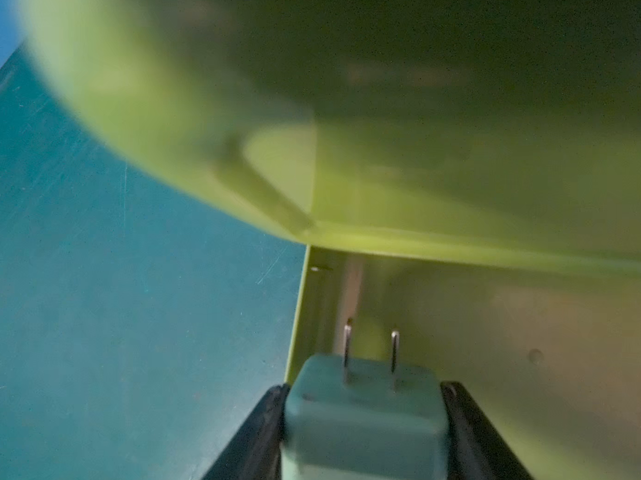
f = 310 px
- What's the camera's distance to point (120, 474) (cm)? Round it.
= 23
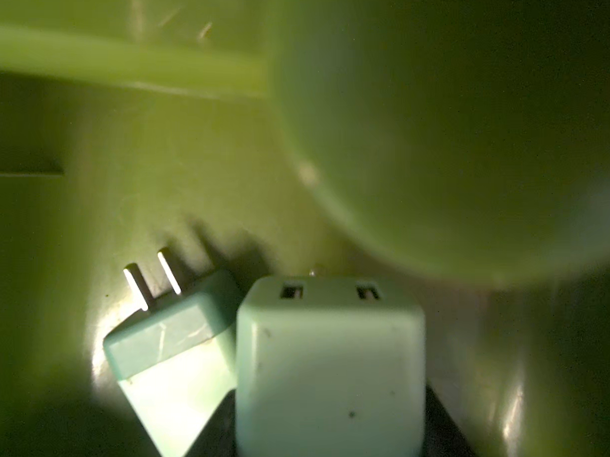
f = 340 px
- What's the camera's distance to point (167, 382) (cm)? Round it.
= 11
